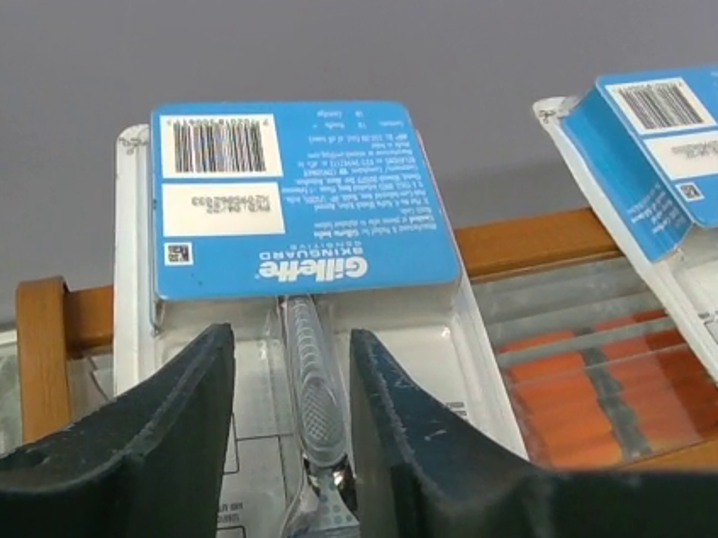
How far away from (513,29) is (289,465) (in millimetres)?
297

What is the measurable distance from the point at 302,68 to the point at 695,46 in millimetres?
260

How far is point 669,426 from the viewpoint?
0.212 m

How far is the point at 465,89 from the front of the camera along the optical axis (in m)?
0.408

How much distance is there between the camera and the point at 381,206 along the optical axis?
0.189 m

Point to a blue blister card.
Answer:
[296,201]

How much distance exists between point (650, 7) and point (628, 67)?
0.048 m

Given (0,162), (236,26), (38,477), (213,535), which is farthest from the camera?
(0,162)

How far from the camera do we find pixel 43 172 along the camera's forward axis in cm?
36.9

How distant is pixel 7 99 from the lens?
318mm

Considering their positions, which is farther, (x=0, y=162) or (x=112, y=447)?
(x=0, y=162)

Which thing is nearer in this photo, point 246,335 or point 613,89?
point 246,335

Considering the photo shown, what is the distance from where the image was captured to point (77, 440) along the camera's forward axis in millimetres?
82

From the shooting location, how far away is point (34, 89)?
317 mm

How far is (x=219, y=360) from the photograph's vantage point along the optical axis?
0.129 m

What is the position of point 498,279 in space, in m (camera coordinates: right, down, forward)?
(0.045, 0.003, 0.219)

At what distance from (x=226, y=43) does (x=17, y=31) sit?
96mm

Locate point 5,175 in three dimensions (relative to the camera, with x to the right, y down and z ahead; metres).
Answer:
(-0.200, -0.053, 0.362)

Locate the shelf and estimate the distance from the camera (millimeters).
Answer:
[51,336], 166 millimeters
